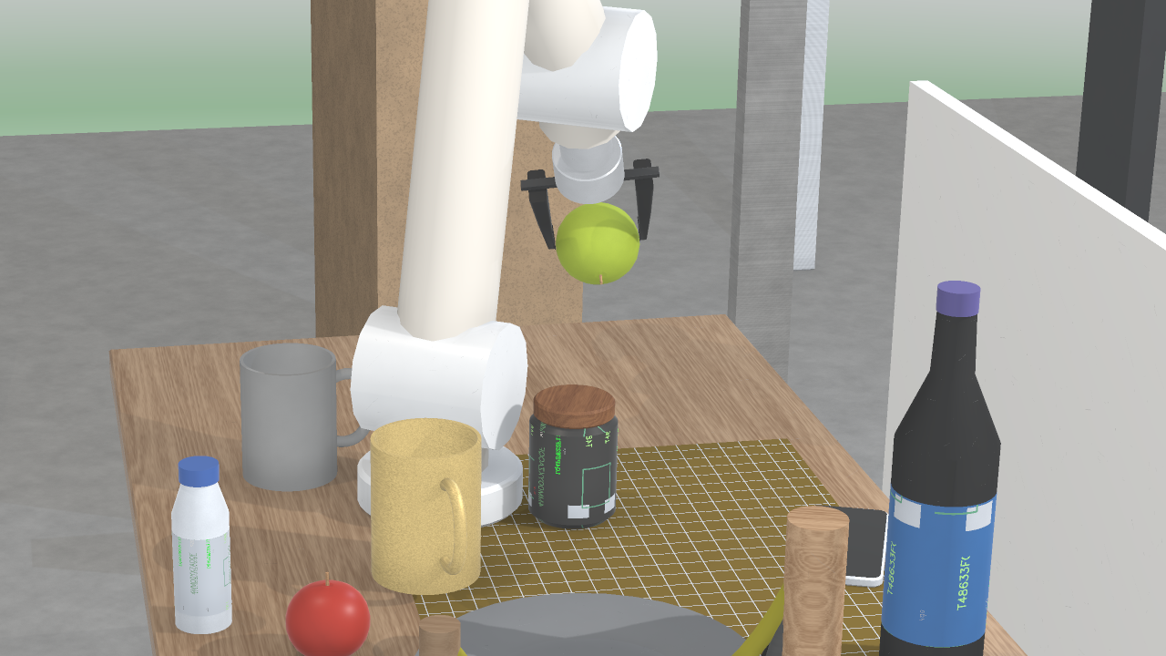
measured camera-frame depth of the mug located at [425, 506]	1.88 meters
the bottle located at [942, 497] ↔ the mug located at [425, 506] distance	0.41 meters
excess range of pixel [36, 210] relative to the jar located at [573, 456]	3.57 meters
